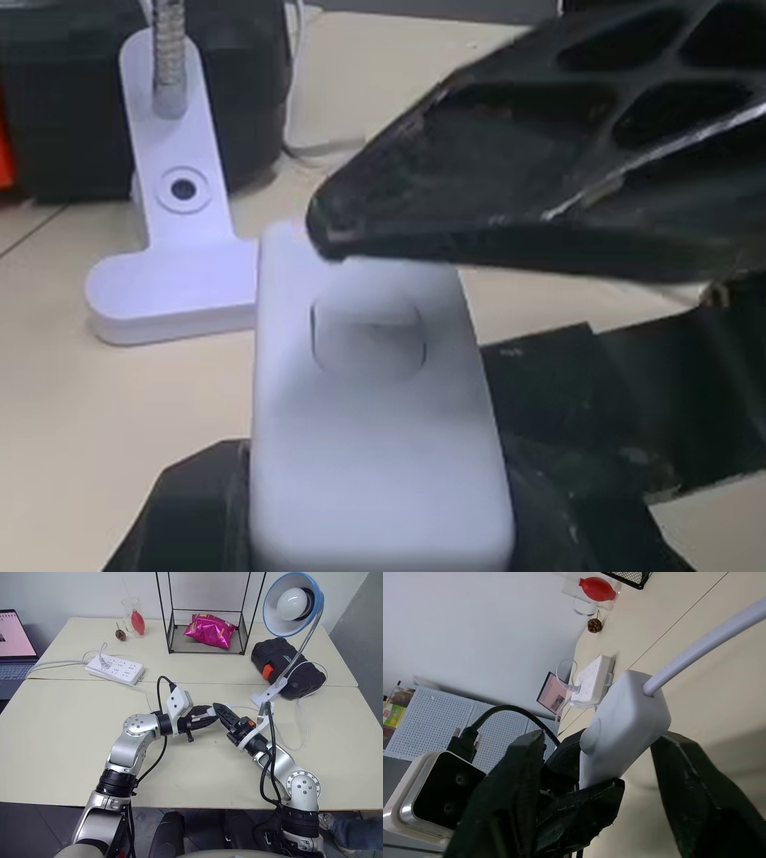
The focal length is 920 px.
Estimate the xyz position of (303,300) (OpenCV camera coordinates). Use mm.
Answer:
(-9, 2, 98)

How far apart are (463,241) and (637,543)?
28 millimetres

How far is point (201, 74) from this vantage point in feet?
1.056

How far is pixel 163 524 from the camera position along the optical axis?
2.93 inches

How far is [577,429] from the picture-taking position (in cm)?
13.6

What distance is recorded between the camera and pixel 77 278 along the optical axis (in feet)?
1.054

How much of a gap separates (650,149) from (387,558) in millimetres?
39

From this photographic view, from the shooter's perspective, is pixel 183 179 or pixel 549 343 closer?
pixel 549 343

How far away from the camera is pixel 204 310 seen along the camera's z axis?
0.284 m

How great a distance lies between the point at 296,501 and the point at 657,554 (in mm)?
30

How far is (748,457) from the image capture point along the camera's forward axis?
5.44 inches

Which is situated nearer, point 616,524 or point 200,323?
point 616,524

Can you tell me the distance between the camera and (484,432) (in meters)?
0.087

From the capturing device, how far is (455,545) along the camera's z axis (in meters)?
0.077

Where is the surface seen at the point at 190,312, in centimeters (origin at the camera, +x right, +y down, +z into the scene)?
(-6.0, 0.9, 28.4)

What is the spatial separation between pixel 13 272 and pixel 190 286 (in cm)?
8.2

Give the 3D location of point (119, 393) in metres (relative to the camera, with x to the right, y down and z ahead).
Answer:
(-0.079, 0.032, 0.266)

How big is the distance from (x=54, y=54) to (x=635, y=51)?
0.297 m

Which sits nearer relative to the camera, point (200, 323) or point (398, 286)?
point (398, 286)

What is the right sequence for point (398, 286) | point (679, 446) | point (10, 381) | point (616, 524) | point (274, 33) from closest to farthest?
point (616, 524) < point (398, 286) < point (679, 446) < point (10, 381) < point (274, 33)

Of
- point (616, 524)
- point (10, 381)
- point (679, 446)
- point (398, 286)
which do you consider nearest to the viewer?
point (616, 524)

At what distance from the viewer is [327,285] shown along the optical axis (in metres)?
0.100

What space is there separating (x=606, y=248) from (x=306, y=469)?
0.105 feet
